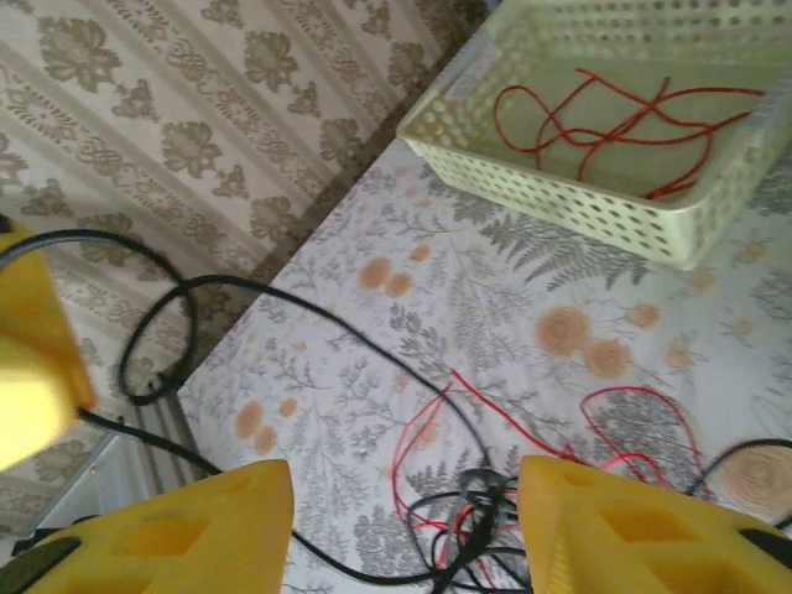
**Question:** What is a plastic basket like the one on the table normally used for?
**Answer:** Storing small items

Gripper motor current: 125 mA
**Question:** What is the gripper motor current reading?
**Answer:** The gripper motor current is 125 mA.

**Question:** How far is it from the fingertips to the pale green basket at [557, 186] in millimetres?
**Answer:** 295

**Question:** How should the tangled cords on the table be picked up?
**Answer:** Slowly, without yanking

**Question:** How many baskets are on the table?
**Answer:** One

